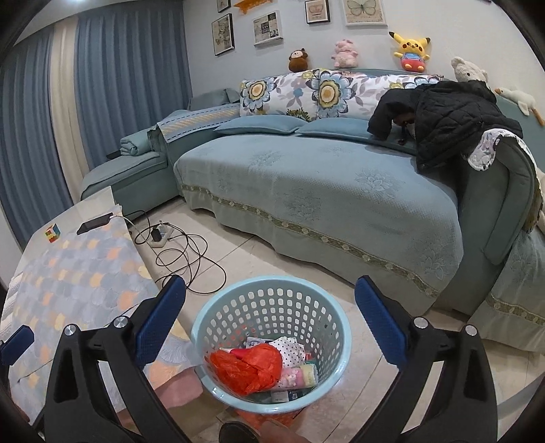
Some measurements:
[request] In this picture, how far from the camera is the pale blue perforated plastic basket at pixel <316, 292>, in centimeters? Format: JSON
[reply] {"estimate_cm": 36.9}
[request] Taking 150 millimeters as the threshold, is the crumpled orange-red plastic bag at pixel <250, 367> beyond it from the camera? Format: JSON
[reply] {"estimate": true}
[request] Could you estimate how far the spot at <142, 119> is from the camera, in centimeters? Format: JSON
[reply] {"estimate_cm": 187.1}
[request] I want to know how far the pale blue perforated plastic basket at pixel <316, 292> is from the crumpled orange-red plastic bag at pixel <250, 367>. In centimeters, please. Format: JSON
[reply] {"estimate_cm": 18.4}
